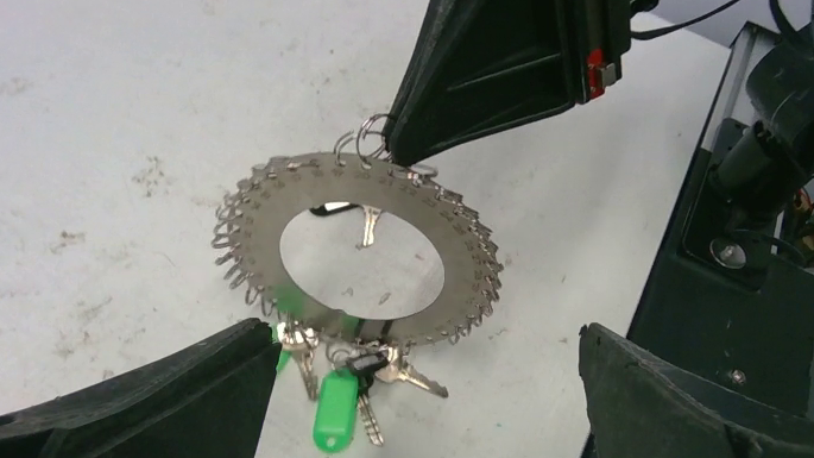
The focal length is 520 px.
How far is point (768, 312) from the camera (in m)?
0.392
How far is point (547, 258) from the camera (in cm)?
38.7
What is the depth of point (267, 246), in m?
0.251
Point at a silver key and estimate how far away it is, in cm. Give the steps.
Position in the image: (401, 371)
Edge pixels: (389, 364), (446, 398)
Apparent span = √((446 − 389)² + (398 − 364)²) = 66 px
Physical span ≈ 4.1 cm
Depth = focal length × physical span ÷ apparent span = 520 × 4.1 ÷ 66 = 32.3 cm
